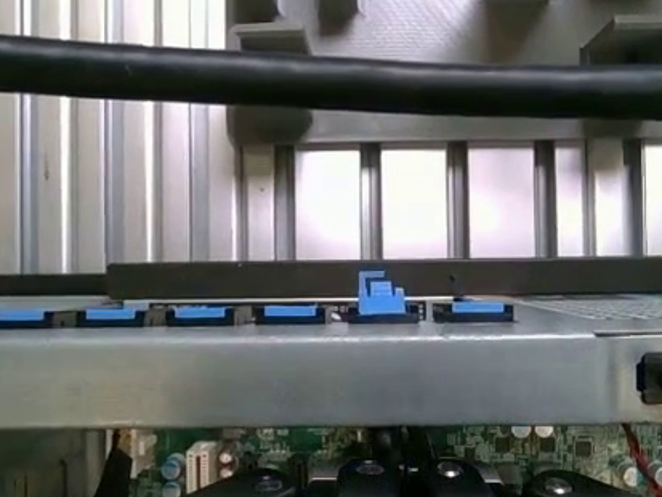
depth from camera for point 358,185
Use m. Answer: 0.289 m, roughly.
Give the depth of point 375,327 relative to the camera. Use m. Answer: Estimated at 0.127 m.
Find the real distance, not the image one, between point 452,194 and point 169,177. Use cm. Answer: That's roughly 13.1 cm.
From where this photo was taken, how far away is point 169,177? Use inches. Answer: 11.6 in from the camera.
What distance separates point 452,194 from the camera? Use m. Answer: It's 0.287 m away.
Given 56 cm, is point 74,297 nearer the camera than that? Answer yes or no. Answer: yes
